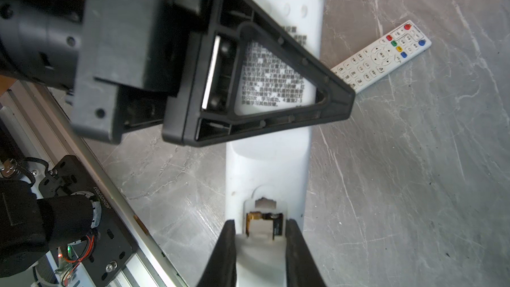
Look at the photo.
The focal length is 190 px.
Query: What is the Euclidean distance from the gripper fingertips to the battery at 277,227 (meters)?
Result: 0.015 m.
